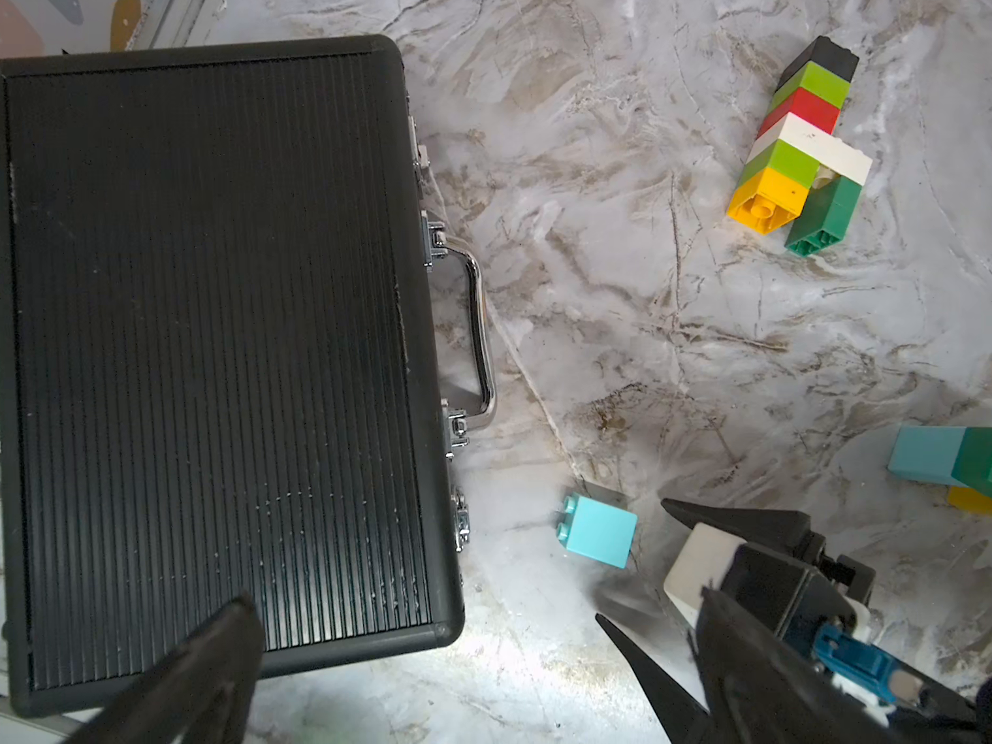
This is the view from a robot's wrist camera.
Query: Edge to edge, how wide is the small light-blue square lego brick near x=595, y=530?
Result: 4.3 centimetres
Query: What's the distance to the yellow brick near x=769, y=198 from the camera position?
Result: 28.3 centimetres
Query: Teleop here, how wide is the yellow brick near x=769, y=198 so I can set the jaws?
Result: 4.0 centimetres
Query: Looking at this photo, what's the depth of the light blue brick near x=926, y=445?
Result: 28.7 centimetres
